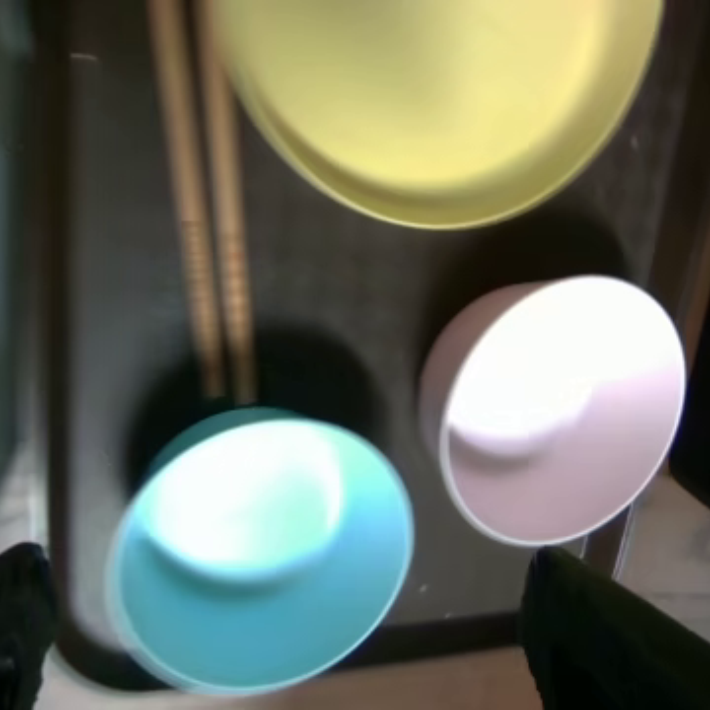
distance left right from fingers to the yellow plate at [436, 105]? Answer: 2.5 inches right
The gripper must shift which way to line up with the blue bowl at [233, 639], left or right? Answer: Left
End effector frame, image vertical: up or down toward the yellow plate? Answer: Up
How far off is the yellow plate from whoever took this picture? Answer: 10.3 inches
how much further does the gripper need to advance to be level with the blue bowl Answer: 4.9 inches
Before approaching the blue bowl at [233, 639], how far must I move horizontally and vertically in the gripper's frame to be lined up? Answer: 0.8 inches left; 6.3 inches down
